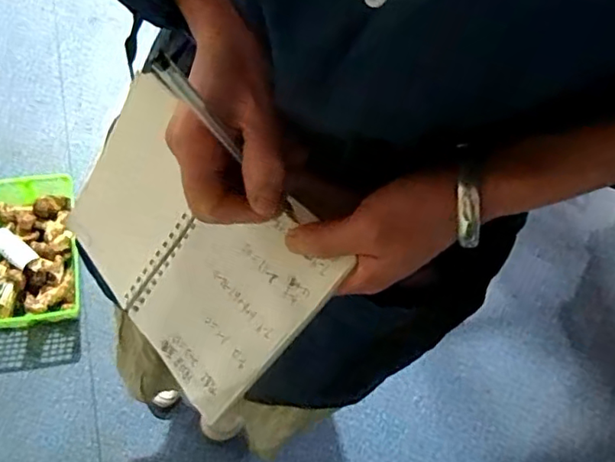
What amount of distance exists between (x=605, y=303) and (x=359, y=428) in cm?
68.6

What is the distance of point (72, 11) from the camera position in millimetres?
1493

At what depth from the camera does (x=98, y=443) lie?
1106mm

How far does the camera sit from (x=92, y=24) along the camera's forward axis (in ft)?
4.86

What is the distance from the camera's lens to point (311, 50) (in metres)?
0.22

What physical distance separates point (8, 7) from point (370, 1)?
161.8cm

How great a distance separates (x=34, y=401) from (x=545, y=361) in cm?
113.7

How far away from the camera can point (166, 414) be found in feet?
3.80

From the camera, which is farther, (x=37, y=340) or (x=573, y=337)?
(x=573, y=337)

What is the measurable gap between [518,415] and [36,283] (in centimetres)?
108.7

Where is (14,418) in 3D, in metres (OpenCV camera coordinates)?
(-0.606, 0.388, 1.085)

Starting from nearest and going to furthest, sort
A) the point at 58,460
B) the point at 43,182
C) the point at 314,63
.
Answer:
the point at 314,63 → the point at 58,460 → the point at 43,182

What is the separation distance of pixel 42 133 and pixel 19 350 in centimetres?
55.0

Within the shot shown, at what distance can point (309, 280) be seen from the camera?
351 millimetres

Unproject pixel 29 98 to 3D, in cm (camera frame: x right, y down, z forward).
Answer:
(-72.0, -34.5, 138.7)

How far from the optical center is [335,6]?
0.21 m

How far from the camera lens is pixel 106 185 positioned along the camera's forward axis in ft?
1.39

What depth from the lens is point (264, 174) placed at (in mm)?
315

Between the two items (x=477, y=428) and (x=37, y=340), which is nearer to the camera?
(x=37, y=340)

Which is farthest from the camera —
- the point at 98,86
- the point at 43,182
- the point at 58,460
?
the point at 98,86

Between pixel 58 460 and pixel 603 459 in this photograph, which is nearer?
pixel 58 460

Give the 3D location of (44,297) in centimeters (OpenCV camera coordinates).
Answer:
(-56.4, 14.3, 114.5)

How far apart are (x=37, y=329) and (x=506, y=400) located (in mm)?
1040
